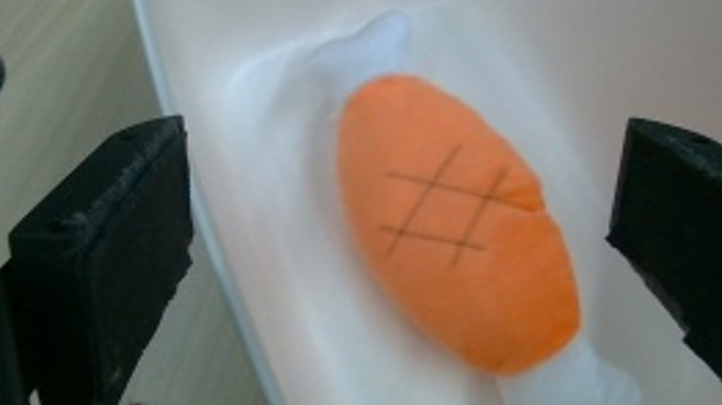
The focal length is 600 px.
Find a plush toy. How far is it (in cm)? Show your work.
Position in the image: (458, 232)
Edges: (378, 280), (540, 198)
Size in the image = √((540 − 378)² + (280 − 198)²) = 182 px
Actual size ≈ 7.1 cm
Distance from the camera = focal length × actual size / size in the image = 600 × 7.1 / 182 = 23.4 cm
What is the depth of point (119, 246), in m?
0.072
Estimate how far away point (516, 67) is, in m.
0.313
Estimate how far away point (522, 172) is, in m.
0.236
